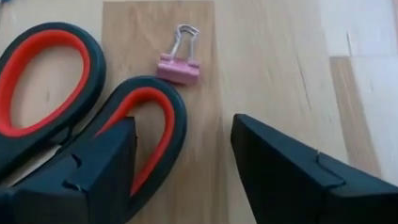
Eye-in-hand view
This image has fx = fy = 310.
[request] How far is the red-handled scissors @ <56, 107> from the end of the gripper fingers in centimetres? Digits only.
[reply] 4.9
